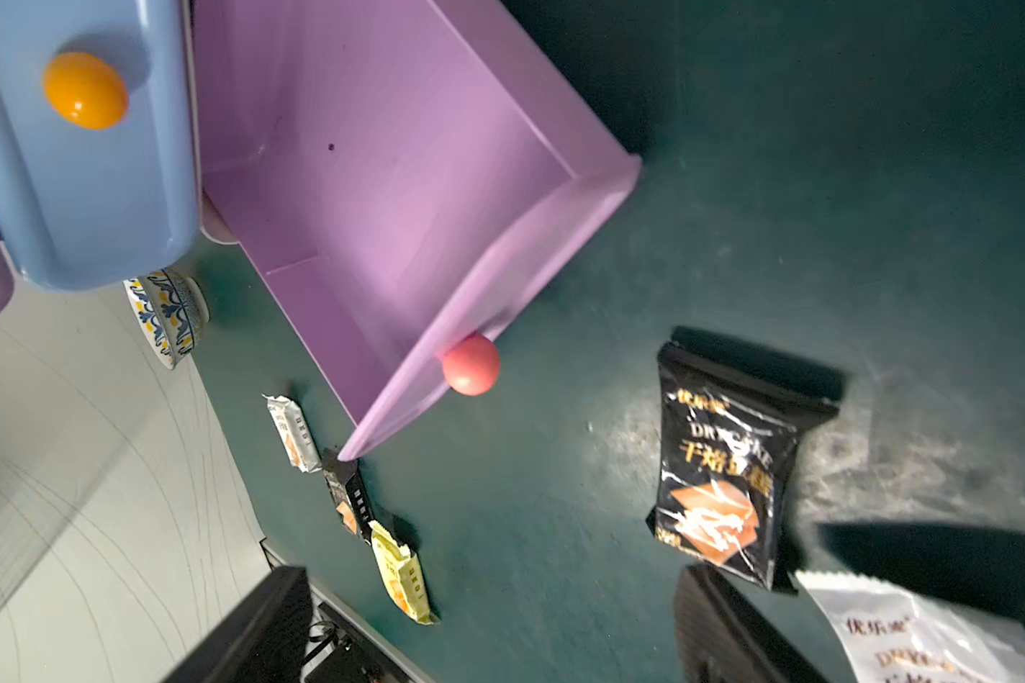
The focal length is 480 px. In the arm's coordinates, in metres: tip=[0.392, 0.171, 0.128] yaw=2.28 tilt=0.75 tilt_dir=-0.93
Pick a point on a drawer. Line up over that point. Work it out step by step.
Drawer: at (396, 186)
Going straight down, the gripper lands at: (685, 391)
Offset right in the picture ~ -0.155 m
Offset up in the picture ~ 0.045 m
Picture right, in the arm's axes = (cos(yaw), sin(yaw)) = (cos(2.28), sin(2.28)) = (-0.651, 0.759)
Picture up, in the arm's axes = (-sin(yaw), cos(yaw)) = (-0.759, -0.651)
Move = offset right * picture right + offset up * picture up = -0.155 * (-0.651, 0.759) + 0.045 * (-0.759, -0.651) = (0.067, -0.147) m
New position = tip + move = (0.392, 0.171) + (0.067, -0.147) = (0.459, 0.024) m
Length of the move = sqrt(0.067**2 + (-0.147)**2) = 0.162 m
Lined up before moving (within 0.02 m)? 0.162 >= 0.02, so no
